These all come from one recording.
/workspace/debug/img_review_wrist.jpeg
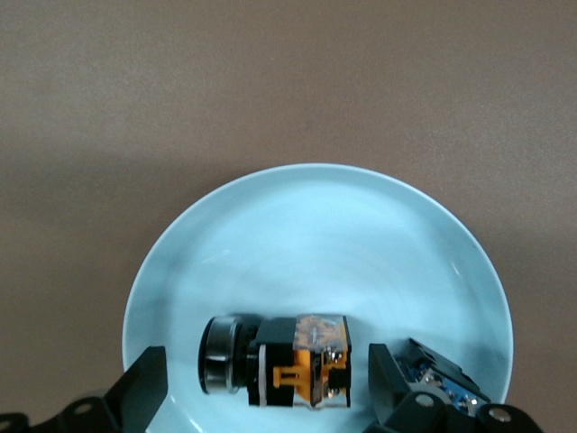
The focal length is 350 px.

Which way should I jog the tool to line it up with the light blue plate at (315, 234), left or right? right
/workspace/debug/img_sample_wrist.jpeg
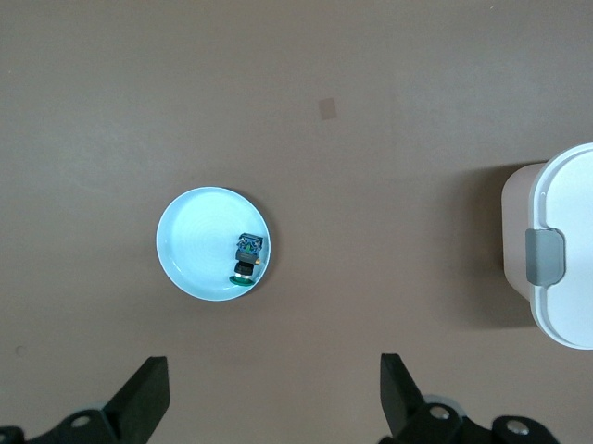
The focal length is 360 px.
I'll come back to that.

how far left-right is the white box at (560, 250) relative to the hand right by 30.1 cm
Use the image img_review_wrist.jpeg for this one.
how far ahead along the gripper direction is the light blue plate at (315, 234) approx. 1.3 cm
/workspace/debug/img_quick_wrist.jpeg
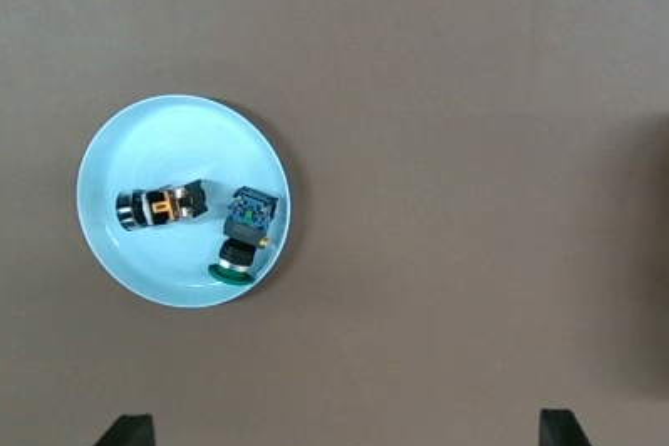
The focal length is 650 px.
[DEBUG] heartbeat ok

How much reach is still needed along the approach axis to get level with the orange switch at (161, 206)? approx. 36.9 cm
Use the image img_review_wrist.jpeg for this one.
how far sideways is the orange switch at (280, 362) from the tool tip right by 0.6 cm
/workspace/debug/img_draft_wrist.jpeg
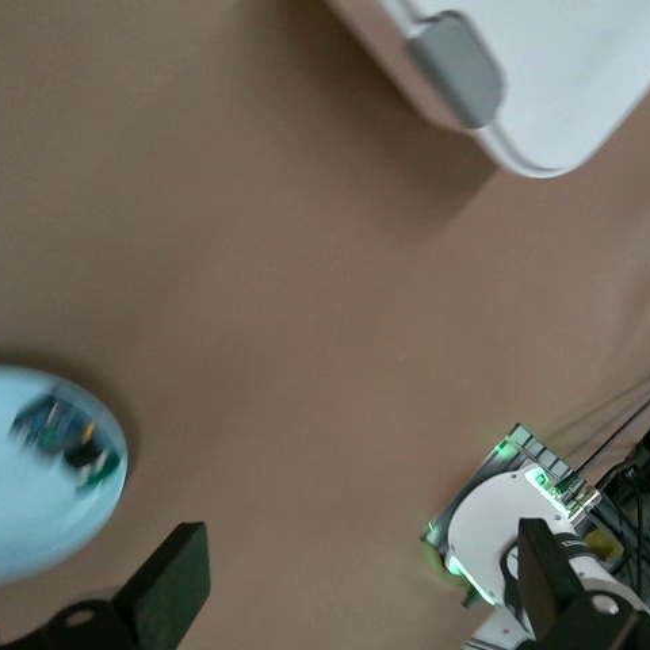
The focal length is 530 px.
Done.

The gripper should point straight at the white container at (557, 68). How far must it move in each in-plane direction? right by 11.0 cm / up by 21.4 cm
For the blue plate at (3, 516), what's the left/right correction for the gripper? left by 31.7 cm
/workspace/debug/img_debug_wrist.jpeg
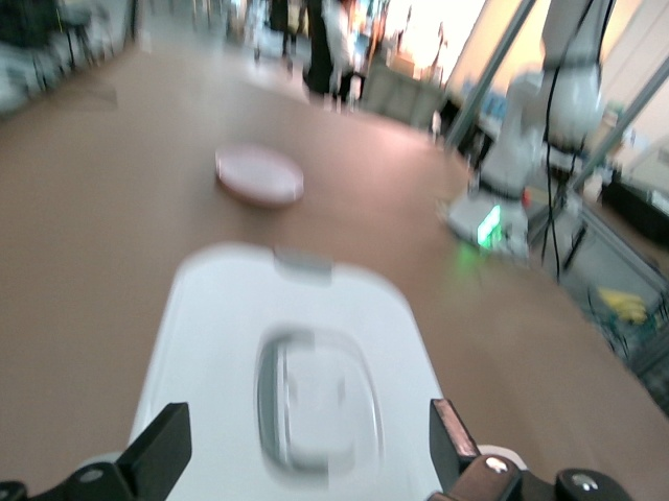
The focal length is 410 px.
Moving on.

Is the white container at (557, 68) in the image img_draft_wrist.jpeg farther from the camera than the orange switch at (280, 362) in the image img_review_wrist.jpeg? yes
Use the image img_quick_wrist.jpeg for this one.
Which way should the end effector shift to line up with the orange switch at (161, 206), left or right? left
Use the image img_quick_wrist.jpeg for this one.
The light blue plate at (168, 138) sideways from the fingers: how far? left by 18.3 cm
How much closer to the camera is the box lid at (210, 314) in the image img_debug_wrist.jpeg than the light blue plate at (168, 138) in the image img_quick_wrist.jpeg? 22.3 cm
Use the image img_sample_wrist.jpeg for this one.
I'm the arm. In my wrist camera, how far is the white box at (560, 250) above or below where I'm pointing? up by 1.5 cm
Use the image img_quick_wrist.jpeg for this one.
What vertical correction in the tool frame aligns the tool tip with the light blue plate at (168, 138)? up by 6.2 cm
